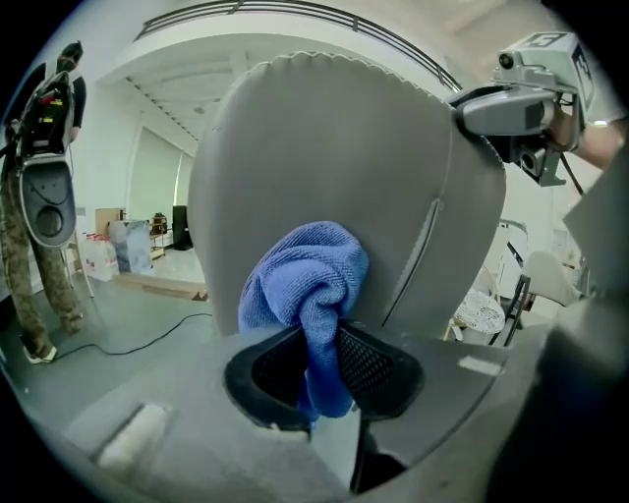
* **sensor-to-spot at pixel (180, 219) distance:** 2.65 m
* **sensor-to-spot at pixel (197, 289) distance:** 1.31 m
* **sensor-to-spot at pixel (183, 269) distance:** 1.97 m
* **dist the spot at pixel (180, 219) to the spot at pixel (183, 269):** 1.51 m
